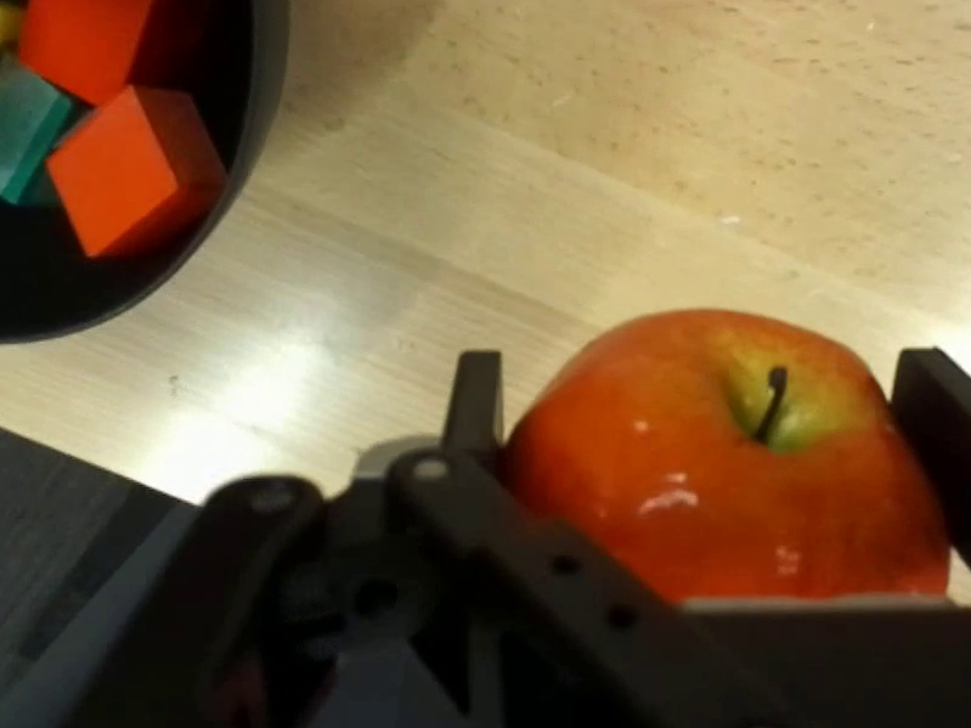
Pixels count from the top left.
Prompt: The red block @ (135, 171) or the round red-orange apple, which one's closer? Tell me briefly.
Response: It's the round red-orange apple.

Prompt: Any idea how wide the red block @ (135, 171) is? Tell me briefly.
Response: It's about 42 millimeters across.

Prompt: What is the direct line distance between the red block @ (135, 171) and the green block @ (13, 130)? Tell me briefly.
Response: That's roughly 39 millimeters.

